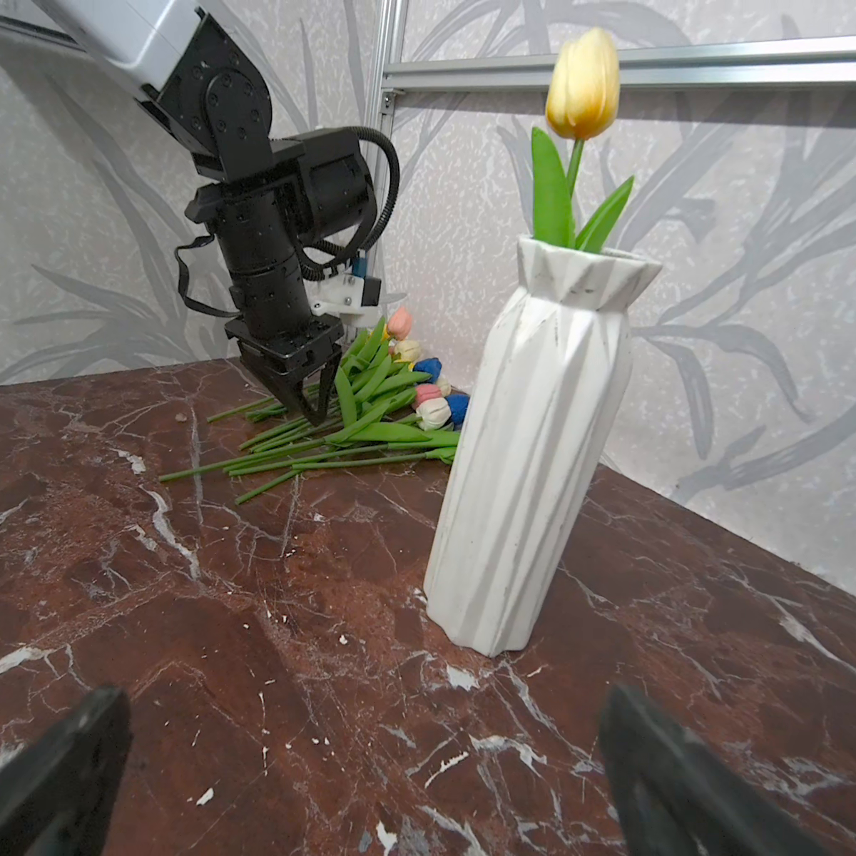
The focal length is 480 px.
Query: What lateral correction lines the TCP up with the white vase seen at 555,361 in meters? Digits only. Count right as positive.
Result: 0.104
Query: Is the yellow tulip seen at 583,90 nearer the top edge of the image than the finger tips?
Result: yes
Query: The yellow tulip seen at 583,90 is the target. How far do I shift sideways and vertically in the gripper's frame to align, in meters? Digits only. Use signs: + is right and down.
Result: [0.116, -0.122]
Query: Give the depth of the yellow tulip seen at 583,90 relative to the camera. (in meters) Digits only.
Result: 0.240
